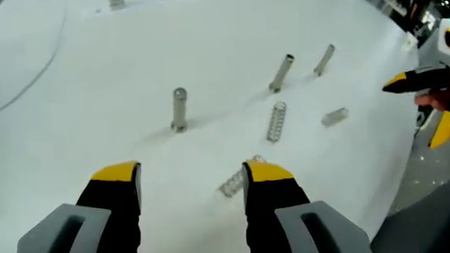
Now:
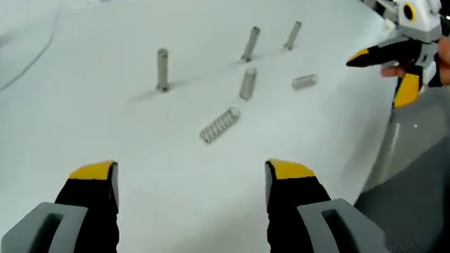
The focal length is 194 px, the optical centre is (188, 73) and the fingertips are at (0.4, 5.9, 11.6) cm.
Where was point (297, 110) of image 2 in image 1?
[325, 152]
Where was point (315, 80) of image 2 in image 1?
[345, 114]
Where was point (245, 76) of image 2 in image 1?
[273, 112]
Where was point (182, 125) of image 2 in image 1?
[199, 174]
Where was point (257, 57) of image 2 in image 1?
[286, 86]
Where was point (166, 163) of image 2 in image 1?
[179, 219]
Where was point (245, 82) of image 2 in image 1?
[273, 120]
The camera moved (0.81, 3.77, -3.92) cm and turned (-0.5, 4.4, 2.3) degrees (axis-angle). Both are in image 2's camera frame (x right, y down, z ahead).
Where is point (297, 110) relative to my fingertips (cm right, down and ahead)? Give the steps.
In image 1: (325, 152)
Lens distortion: too large to triangulate
Estimated depth ≈ 23.1 cm
Right of the camera ≈ 14.7 cm
Down from the camera ≈ 5.1 cm
Offset = (right, down, depth) − fingertips = (14.7, 5.1, 23.1) − (0.4, 5.9, 11.6) = (14.3, -0.8, 11.5) cm
Between the fingers? no
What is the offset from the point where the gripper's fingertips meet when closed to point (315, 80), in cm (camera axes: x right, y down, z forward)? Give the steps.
In image 1: (345, 114)
Lens distortion: too large to triangulate
Estimated depth ≈ 26.6 cm
Right of the camera ≈ 20.5 cm
Down from the camera ≈ 1.2 cm
Offset = (right, down, depth) − fingertips = (20.5, 1.2, 26.6) − (0.4, 5.9, 11.6) = (20.1, -4.7, 15.0) cm
Between the fingers? no
